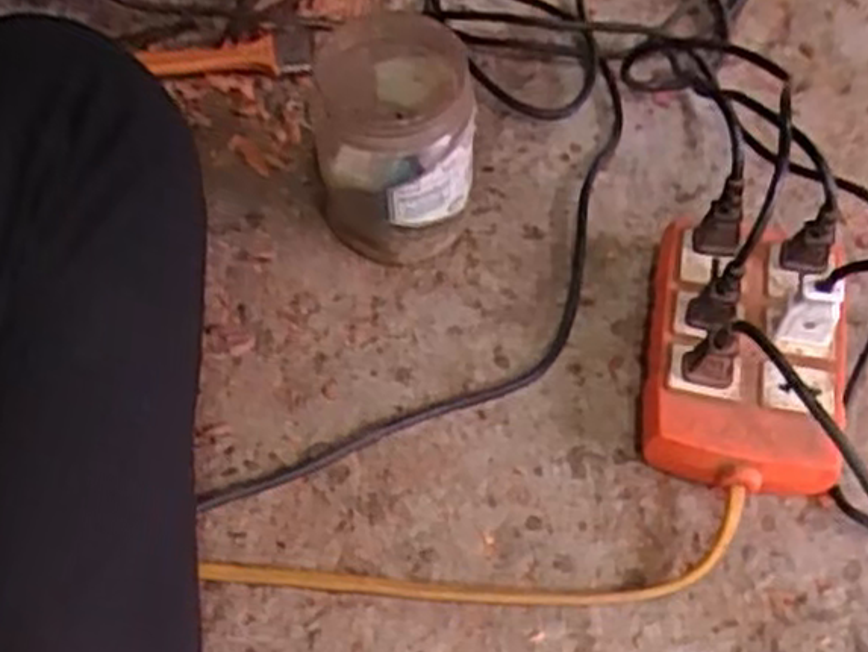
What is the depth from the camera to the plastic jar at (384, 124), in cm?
64.7
